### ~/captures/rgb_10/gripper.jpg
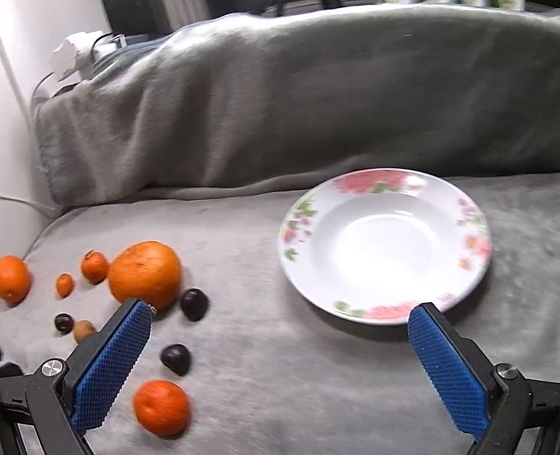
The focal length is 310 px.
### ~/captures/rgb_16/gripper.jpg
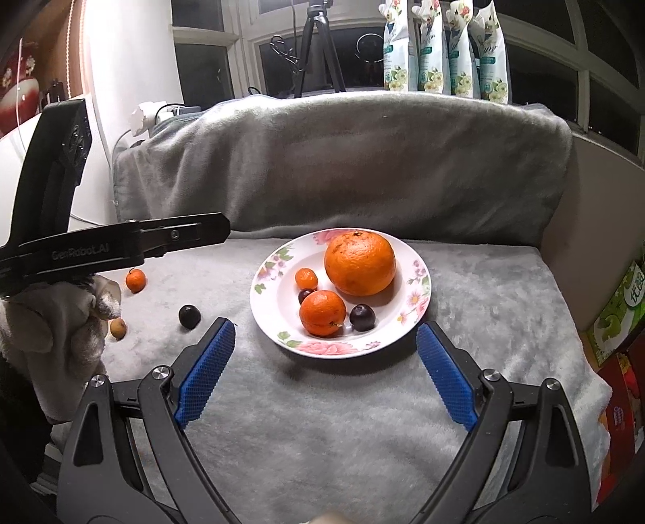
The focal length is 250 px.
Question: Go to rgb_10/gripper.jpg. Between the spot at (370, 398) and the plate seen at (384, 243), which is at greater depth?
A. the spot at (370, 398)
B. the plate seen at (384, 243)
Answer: B

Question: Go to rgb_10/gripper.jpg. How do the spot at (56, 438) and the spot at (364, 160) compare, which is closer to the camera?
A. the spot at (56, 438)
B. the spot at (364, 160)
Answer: A

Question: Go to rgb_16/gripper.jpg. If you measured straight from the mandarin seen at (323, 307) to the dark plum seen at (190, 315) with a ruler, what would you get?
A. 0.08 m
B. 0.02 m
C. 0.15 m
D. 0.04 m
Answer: C

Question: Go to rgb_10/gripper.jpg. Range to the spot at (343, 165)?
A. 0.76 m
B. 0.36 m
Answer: B

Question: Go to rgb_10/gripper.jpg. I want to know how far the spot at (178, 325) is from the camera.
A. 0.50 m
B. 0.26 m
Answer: B

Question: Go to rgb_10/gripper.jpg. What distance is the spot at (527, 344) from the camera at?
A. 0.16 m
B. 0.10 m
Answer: A

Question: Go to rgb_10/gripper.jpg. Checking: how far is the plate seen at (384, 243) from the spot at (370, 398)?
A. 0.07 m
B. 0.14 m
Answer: B

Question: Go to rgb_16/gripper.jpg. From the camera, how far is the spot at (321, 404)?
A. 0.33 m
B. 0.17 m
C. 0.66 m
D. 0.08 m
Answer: B

